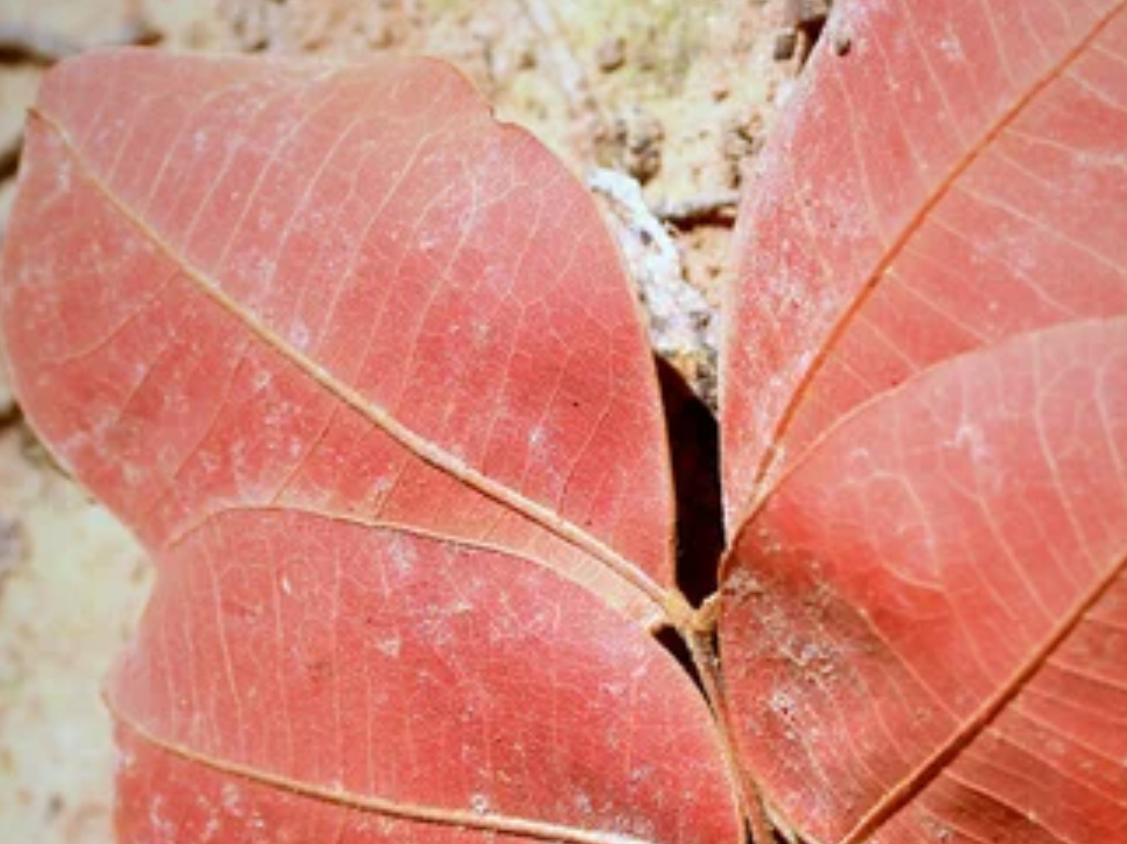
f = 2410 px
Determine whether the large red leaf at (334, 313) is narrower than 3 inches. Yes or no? yes
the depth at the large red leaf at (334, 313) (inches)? Roughly 6.0 inches.
